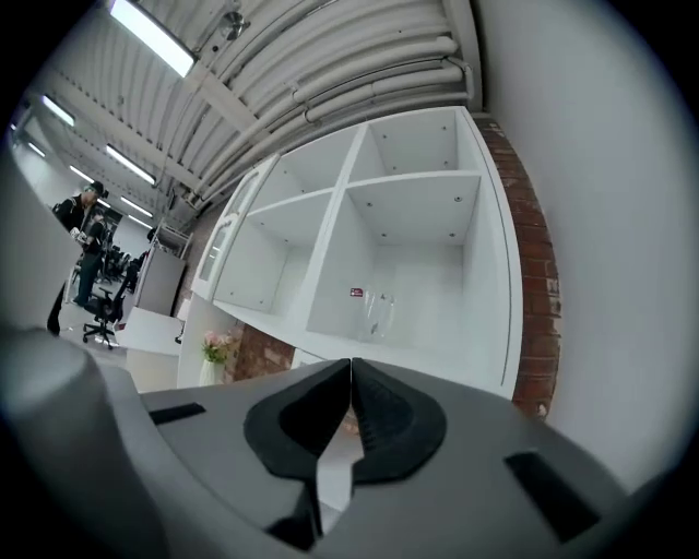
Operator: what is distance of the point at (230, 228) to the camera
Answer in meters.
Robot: About 0.509m
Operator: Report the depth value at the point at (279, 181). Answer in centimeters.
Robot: About 62.8cm
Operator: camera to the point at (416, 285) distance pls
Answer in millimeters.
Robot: About 437mm
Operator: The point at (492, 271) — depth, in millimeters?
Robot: About 186mm
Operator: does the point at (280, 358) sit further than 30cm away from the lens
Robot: Yes
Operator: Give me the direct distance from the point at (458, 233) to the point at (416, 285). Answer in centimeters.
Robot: About 17.6cm
